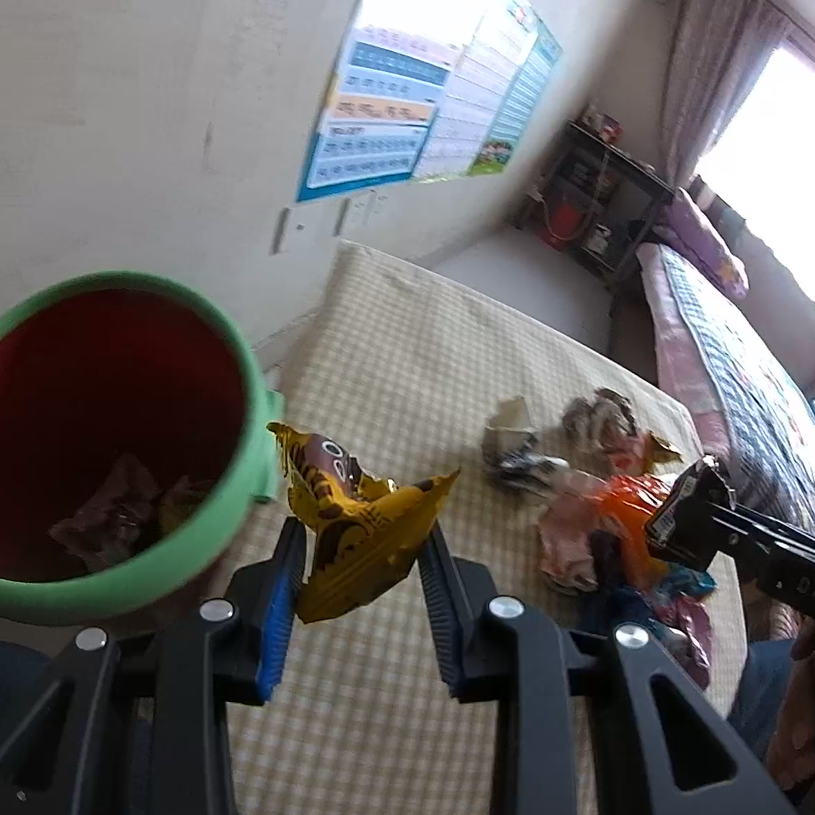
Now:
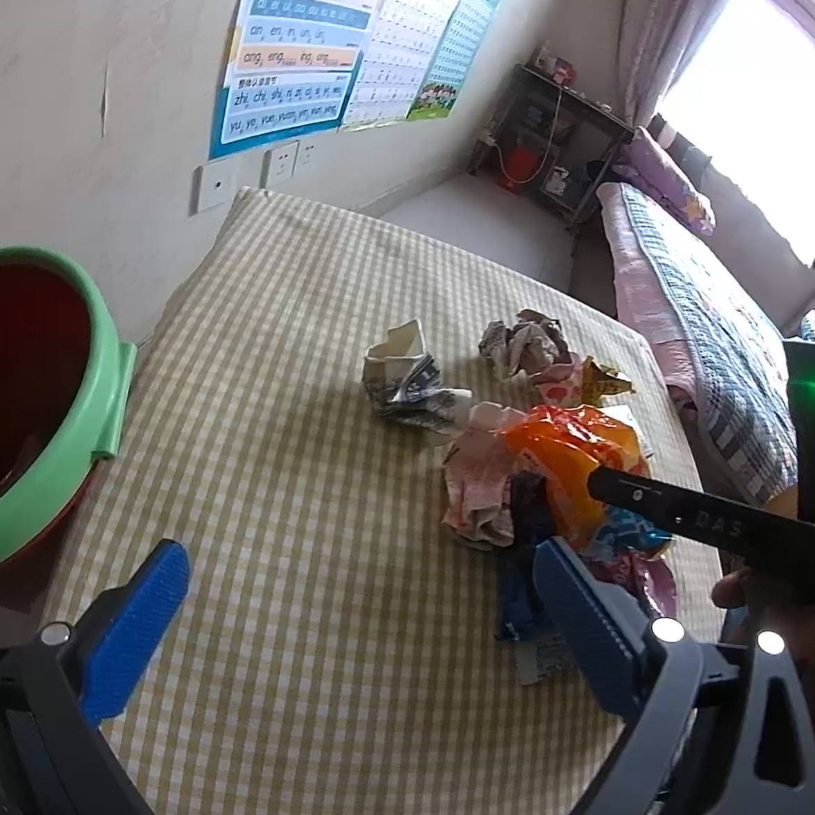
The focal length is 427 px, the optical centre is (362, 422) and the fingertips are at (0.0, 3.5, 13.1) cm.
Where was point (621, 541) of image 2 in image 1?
[678, 589]
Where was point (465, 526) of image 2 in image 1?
[560, 575]
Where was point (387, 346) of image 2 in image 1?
[499, 417]
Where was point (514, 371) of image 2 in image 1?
[595, 443]
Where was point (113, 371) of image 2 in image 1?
[269, 420]
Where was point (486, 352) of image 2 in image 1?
[569, 424]
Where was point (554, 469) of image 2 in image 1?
[630, 529]
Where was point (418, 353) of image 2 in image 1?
[526, 426]
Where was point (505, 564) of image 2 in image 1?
[588, 606]
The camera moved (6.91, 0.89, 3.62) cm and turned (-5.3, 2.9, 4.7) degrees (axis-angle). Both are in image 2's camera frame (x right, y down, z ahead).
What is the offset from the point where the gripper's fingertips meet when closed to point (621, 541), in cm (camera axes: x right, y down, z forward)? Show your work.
Same point in image 1: (678, 589)
Lens distortion: too large to triangulate
Estimated depth ~ 20.4 cm
Right of the camera ~ 14.8 cm
Down from the camera ~ 6.8 cm
Offset = (right, down, depth) - fingertips = (14.8, 6.8, 20.4) - (0.0, 3.5, 13.1) = (14.8, 3.3, 7.3) cm
Between the fingers? no
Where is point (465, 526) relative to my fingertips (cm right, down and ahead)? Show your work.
Same point in image 1: (560, 575)
Lens distortion: too large to triangulate
Estimated depth ~ 23.2 cm
Right of the camera ~ 5.8 cm
Down from the camera ~ 5.9 cm
Offset = (right, down, depth) - fingertips = (5.8, 5.9, 23.2) - (0.0, 3.5, 13.1) = (5.8, 2.4, 10.1) cm
Between the fingers? no
